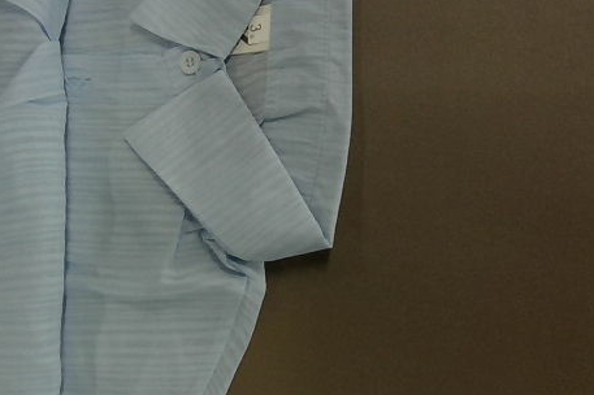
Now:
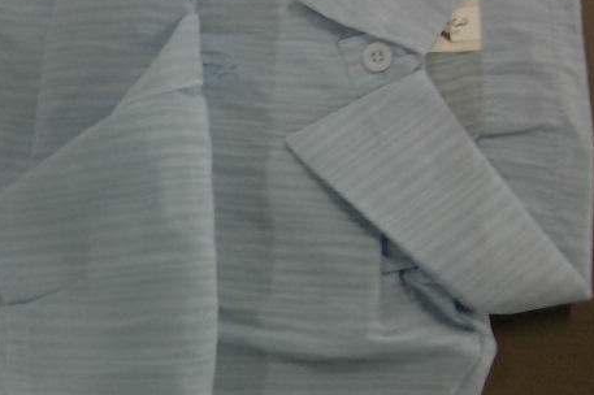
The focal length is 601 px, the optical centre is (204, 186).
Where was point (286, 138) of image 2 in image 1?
[124, 131]
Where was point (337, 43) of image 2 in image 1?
[162, 53]
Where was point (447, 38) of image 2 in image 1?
[246, 41]
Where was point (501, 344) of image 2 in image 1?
[273, 286]
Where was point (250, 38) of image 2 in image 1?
[98, 55]
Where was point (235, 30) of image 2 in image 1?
[88, 50]
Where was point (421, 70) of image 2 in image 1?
[222, 70]
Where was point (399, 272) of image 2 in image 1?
[198, 231]
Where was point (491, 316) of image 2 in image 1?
[265, 264]
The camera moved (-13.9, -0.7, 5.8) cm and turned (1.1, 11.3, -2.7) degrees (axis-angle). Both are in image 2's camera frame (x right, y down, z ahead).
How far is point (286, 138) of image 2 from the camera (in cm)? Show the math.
In image 1: (124, 131)
Lens distortion: small
Without the rotation = (124, 131) rotated by (-1.1, -11.3, 2.7) degrees = (1, 134)
Parallax in x = 1 - 286 = -285 px
Pixels from centre = 1 - 204 = -203 px
Depth = (focal length * move right - pixels from centre * move ahead) / parallax = (601 * (-13.9) - (-203) * 5.8) / (-285) = (-8353.9 - (-1177.4)) / (-285) = -7176.5 / (-285) = 25.2 cm
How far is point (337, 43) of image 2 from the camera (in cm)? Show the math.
In image 1: (162, 53)
Lens distortion: small
Without the rotation = (162, 53) rotated by (-1.1, -11.3, 2.7) degrees = (46, 56)
Parallax in x = 46 - 337 = -291 px
Pixels from centre = 46 - 204 = -158 px
Depth = (focal length * move right - pixels from centre * move ahead) / parallax = (601 * (-13.9) - (-158) * 5.8) / (-291) = (-8353.9 - (-916.4)) / (-291) = -7437.5 / (-291) = 25.6 cm
